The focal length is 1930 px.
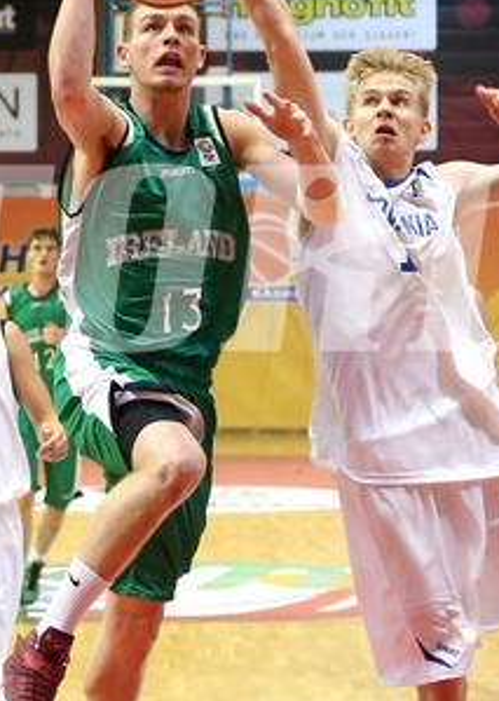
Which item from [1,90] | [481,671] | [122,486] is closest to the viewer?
[122,486]

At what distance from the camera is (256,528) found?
565 inches

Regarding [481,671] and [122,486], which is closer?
[122,486]

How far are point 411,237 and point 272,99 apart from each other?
28.3 inches

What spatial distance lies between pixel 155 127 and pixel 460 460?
1.22 m

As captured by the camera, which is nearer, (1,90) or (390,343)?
(390,343)

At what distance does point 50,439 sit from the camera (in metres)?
6.35

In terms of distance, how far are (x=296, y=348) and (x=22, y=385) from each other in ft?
43.0

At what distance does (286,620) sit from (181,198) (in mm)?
5943

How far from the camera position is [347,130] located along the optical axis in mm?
5459

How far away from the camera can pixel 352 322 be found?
17.0ft

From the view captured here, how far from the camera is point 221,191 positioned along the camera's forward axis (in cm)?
530

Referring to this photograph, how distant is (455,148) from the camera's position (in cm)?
2550

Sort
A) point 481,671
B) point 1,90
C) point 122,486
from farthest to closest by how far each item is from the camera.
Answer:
point 1,90 > point 481,671 > point 122,486

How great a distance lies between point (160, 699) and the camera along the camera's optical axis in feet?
28.5

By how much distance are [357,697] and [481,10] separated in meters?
17.9

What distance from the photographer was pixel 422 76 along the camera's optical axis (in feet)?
17.7

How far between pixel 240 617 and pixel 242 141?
5848mm

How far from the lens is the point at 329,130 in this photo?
5057 millimetres

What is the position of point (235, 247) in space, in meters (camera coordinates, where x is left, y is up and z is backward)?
(0.04, 0.28, -5.33)

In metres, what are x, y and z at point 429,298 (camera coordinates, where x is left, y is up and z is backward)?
(-0.49, 0.14, -5.26)

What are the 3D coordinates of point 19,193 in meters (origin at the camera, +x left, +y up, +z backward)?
(2.51, 1.71, -20.95)

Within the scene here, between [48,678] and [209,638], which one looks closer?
[48,678]
